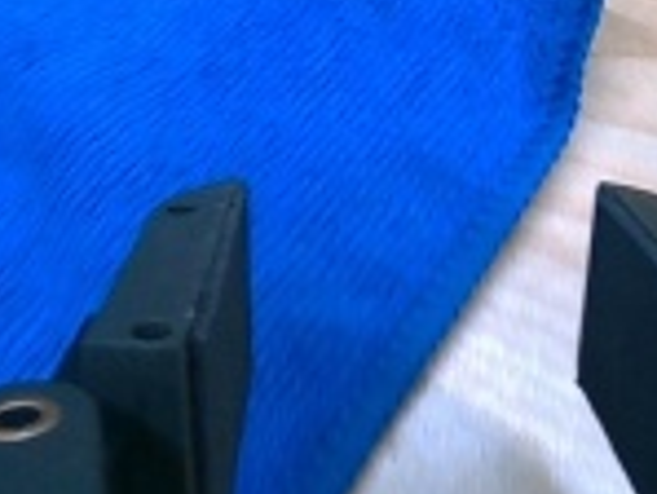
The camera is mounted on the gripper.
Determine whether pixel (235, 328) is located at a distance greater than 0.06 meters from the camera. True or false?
true
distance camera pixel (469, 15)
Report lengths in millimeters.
161 millimeters
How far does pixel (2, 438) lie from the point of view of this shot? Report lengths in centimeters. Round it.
7 centimeters
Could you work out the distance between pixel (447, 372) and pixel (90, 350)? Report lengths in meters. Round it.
0.07 meters
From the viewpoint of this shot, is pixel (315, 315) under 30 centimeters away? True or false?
true
